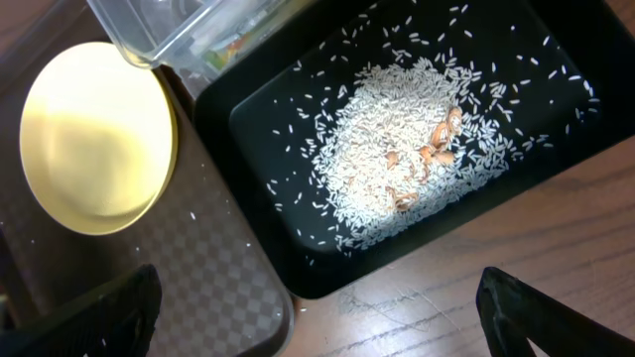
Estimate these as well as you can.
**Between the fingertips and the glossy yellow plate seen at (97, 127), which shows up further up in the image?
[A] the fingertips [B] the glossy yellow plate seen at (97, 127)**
B

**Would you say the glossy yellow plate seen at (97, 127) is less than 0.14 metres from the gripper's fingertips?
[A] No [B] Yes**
A

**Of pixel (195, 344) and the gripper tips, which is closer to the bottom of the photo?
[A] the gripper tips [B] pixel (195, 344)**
B

